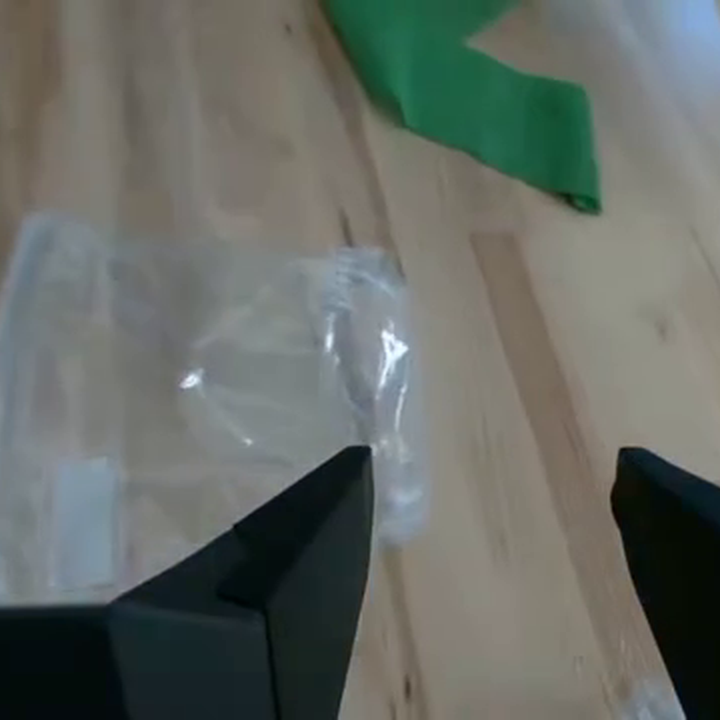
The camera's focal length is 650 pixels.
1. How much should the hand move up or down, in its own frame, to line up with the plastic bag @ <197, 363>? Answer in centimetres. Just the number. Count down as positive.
3.8
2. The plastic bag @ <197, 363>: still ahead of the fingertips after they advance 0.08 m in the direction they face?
yes
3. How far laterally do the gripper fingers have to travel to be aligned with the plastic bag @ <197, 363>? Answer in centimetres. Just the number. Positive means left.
11.0
